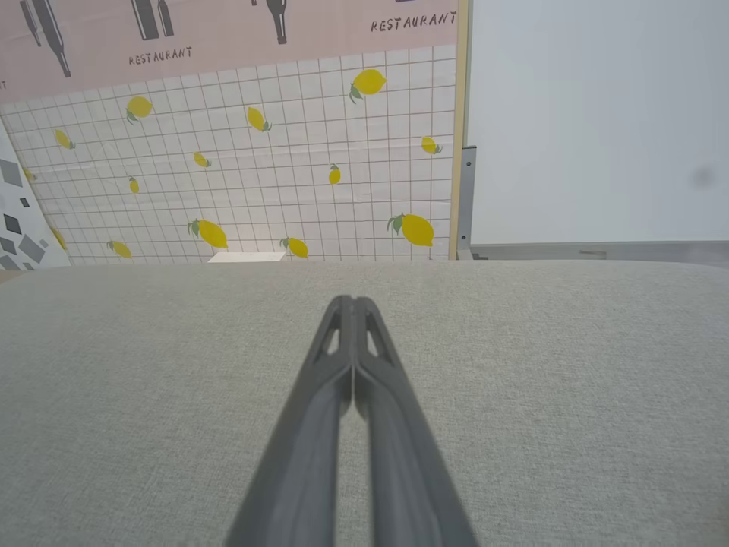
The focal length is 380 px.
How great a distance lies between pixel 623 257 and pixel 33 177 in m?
1.724

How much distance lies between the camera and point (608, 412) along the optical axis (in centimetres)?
26.0

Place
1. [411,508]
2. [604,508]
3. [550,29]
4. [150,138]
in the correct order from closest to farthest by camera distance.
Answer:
[411,508]
[604,508]
[550,29]
[150,138]

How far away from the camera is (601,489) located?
8.48 inches

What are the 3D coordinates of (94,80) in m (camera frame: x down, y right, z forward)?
(-0.488, -0.681, 0.889)

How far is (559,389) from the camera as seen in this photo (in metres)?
0.278

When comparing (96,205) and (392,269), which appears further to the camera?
(96,205)

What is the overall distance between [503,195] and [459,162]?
0.203 m

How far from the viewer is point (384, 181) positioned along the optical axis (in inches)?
36.46

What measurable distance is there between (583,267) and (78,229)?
52.99 inches

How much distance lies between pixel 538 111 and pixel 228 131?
747 mm

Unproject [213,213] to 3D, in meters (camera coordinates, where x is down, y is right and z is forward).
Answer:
(-0.167, -0.422, 1.033)

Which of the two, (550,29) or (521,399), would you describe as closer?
(521,399)

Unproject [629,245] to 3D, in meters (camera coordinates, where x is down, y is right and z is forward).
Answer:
(-0.077, 0.715, 1.053)

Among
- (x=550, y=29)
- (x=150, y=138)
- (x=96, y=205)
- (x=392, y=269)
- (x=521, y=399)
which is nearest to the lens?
(x=521, y=399)

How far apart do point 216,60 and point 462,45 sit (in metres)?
0.545

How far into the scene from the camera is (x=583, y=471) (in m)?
0.224

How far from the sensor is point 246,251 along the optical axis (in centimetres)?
107.8

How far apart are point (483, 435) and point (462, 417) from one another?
1.8 cm

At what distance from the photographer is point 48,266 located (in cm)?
119.7

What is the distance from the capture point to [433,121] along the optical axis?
847 mm

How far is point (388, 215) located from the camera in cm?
96.6

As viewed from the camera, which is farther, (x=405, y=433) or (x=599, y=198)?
(x=599, y=198)
